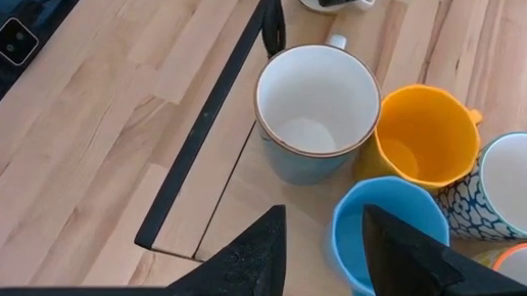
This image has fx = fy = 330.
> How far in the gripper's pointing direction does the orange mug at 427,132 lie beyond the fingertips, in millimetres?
214
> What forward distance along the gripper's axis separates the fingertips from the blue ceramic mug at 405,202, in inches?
6
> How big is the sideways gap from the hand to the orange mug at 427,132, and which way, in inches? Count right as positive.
+5
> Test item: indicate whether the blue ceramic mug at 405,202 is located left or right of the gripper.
right
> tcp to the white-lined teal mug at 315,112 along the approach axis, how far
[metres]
0.19
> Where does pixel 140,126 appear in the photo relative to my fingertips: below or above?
above
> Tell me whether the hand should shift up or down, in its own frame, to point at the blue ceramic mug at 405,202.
down
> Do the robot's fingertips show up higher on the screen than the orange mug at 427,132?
no
